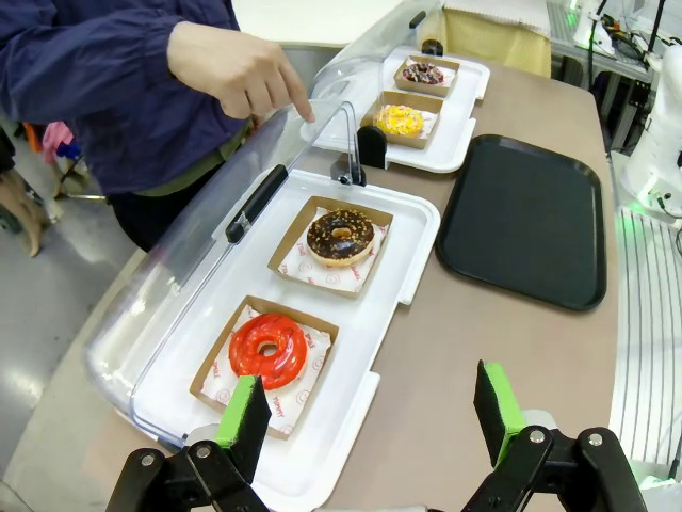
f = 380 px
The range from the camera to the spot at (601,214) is 56.1 cm.
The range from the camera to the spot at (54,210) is 204.2 cm.
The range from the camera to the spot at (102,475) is 37.8 cm.
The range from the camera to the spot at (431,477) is 36.9 cm.
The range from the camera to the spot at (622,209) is 73.6 cm.
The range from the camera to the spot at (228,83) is 29.7 cm.
